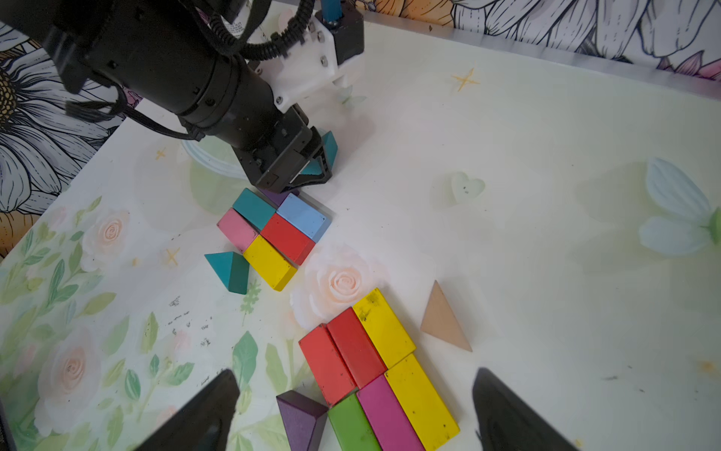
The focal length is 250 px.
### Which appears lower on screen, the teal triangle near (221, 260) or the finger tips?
the finger tips

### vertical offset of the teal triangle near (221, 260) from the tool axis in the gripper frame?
down by 5.8 cm

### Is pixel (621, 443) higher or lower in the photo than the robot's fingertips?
lower

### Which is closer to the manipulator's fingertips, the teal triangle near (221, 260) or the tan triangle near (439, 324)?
tan triangle

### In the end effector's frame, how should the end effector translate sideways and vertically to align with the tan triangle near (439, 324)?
right by 6.7 cm, down by 6.2 cm

